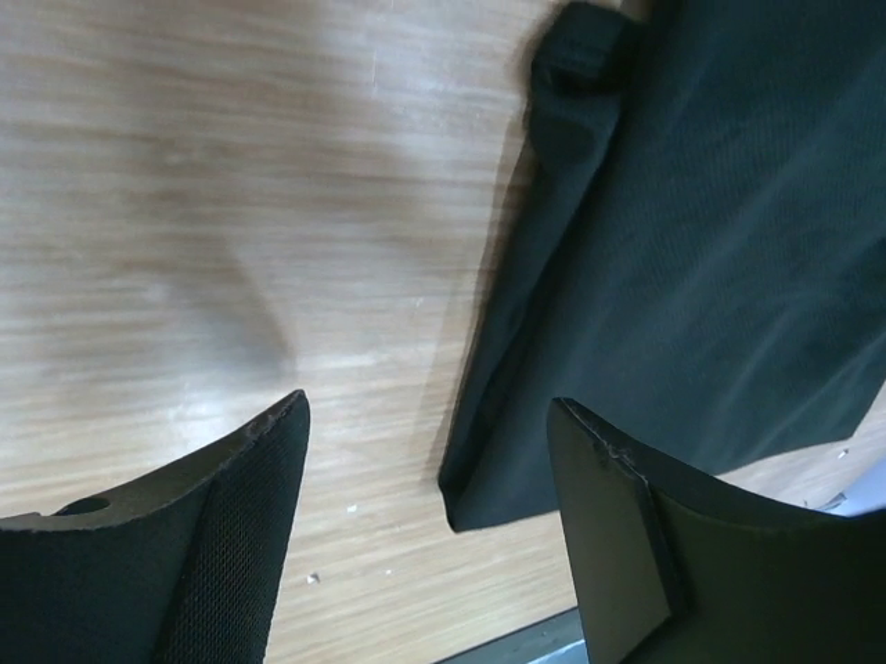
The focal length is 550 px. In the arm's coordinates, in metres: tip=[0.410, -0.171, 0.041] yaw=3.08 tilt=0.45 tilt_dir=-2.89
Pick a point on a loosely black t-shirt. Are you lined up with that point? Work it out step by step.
Loosely black t-shirt: at (690, 289)
Spot straight below the gripper: (398, 344)
Error right in the picture ≈ 0.097 m
Error up in the picture ≈ 0.004 m
Picture right, in the arm's axes = (cos(yaw), sin(yaw)) = (cos(3.08), sin(3.08)) = (-0.998, 0.062)
Picture up, in the arm's axes = (-sin(yaw), cos(yaw)) = (-0.062, -0.998)
Move = error right × picture right + error up × picture up = 0.097 × (-0.998, 0.062) + 0.004 × (-0.062, -0.998) = (-0.097, 0.002) m
Goal = tip + move = (0.410, -0.171) + (-0.097, 0.002) = (0.313, -0.169) m
Length of the move = √((-0.097)² + 0.002²) = 0.097 m
Lined up (within 0.02 m)? 0.097 ≥ 0.02, so no
